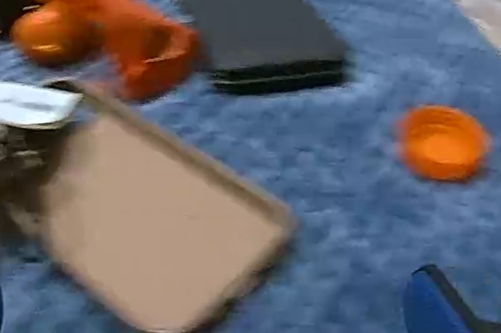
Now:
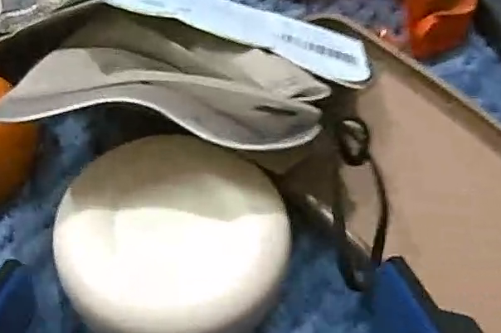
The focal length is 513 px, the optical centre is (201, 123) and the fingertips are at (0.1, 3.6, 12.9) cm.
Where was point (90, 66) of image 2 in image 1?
out of view
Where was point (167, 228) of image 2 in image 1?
out of view
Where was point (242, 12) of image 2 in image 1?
out of view
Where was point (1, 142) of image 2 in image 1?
out of view
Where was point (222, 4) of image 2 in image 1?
out of view
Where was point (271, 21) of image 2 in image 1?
[3, 90]
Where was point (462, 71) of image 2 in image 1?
[170, 104]
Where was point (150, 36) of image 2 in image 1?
out of view
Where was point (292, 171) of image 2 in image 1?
out of view
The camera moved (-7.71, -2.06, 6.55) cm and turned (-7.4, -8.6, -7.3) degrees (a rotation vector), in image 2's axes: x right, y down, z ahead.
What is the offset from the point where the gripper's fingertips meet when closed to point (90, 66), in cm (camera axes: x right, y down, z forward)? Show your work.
Same point in image 1: out of view, so can't triangulate
Depth ≈ 13.6 cm
Right of the camera = (x - centre x) · depth / focal length = (90 - 201) · 13.6 / 513 = -2.9 cm
Down from the camera = (y - centre y) · depth / focal length = (66 - 123) · 13.6 / 513 = -1.5 cm
From the fingertips = (right, down, depth) - fingertips = (-2.9, -1.5, 13.6) - (0.1, 3.6, 12.9) = (-3.0, -5.1, 0.7) cm
Would closing now pinch that exact spot? no
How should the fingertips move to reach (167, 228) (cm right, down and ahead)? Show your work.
Same point in image 1: out of view, so can't triangulate
Depth ≈ 12.0 cm
Right of the camera = (x - centre x) · depth / focal length = (167 - 201) · 12.0 / 513 = -0.8 cm
Down from the camera = (y - centre y) · depth / focal length = (228 - 123) · 12.0 / 513 = 2.5 cm
From the fingertips = (right, down, depth) - fingertips = (-0.8, 2.5, 12.0) - (0.1, 3.6, 12.9) = (-0.9, -1.1, -0.9) cm
Would closing now pinch that exact spot? maybe
